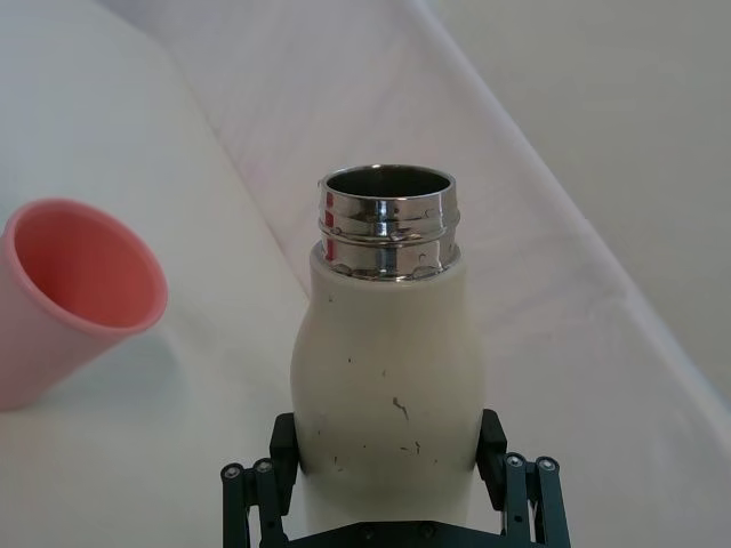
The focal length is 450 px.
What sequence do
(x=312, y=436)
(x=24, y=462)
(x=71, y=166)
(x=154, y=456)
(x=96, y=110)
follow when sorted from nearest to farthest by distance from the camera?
(x=312, y=436), (x=24, y=462), (x=154, y=456), (x=71, y=166), (x=96, y=110)

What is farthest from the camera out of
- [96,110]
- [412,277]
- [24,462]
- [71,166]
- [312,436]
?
[96,110]

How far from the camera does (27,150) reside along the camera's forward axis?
1.016 feet

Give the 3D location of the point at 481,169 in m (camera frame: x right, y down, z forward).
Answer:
(0.115, -0.115, 0.463)

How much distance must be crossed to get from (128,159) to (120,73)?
0.490 ft

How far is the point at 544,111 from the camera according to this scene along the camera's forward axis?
53.5cm

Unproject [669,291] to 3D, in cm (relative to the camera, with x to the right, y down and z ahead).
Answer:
(33.1, 1.2, 49.1)

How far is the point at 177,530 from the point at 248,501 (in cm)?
13.0

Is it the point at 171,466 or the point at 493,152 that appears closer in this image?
the point at 171,466

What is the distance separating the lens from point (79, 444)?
222mm

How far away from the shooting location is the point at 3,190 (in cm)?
27.4

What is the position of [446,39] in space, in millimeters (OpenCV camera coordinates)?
(83, -262, 483)

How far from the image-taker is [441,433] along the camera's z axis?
136mm

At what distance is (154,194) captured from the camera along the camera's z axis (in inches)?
15.87

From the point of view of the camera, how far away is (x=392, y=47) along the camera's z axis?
49.1 centimetres

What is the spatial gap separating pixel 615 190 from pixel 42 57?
0.584m

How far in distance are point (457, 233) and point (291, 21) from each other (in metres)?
0.325

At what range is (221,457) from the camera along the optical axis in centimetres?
29.0

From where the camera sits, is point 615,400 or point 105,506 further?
point 615,400

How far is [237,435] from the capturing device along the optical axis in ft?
1.027

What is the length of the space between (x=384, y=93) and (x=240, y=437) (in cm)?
38.2

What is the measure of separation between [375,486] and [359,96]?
17.98 inches

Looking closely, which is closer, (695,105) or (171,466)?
(171,466)
